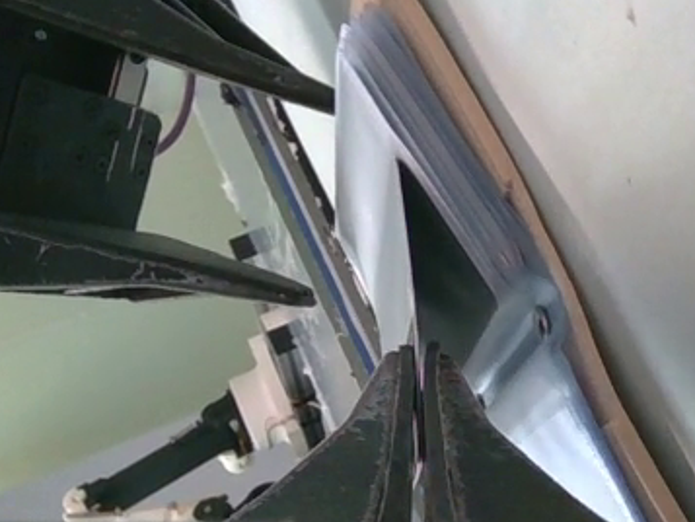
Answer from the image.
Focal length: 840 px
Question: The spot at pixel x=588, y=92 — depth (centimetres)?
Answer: 11.0 cm

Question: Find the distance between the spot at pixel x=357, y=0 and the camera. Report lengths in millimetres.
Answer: 173 mm

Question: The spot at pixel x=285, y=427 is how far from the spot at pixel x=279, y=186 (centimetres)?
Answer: 71.6 cm

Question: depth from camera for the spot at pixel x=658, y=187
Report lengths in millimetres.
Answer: 102 mm

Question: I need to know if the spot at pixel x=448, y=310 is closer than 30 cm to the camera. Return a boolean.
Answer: True

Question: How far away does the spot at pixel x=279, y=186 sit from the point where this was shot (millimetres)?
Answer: 471 mm

